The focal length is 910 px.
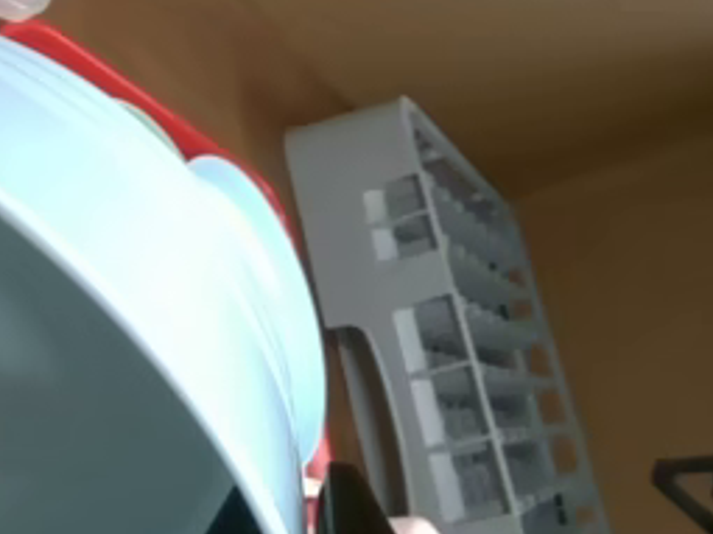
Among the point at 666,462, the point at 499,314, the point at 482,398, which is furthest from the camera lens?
the point at 499,314

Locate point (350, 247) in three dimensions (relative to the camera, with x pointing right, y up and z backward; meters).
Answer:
(-0.005, 0.016, -0.688)

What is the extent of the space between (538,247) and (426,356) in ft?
1.66

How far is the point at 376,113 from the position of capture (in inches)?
27.32

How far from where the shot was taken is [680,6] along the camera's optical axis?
86.1 cm

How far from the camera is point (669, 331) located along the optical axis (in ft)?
3.48

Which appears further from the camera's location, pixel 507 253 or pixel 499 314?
pixel 507 253

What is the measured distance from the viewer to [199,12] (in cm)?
63.1

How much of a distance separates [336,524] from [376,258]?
1.980 feet

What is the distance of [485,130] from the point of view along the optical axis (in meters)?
1.01

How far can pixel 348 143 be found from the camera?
2.289 feet

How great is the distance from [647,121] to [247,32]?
21.79 inches

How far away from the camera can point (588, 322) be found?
1.09 metres

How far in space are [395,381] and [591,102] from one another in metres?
0.48

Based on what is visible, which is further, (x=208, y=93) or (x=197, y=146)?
(x=208, y=93)

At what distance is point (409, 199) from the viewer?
0.68 meters

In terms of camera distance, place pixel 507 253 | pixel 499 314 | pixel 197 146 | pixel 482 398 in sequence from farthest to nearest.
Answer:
pixel 507 253 → pixel 499 314 → pixel 482 398 → pixel 197 146

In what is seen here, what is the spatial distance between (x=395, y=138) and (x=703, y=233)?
0.53m

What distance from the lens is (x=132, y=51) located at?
517mm

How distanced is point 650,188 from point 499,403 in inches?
17.51

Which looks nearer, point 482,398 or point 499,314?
point 482,398

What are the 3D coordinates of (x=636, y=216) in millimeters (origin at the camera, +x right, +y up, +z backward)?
(331, 62, -1097)

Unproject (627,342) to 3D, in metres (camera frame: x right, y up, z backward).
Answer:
(0.310, -0.084, -1.073)
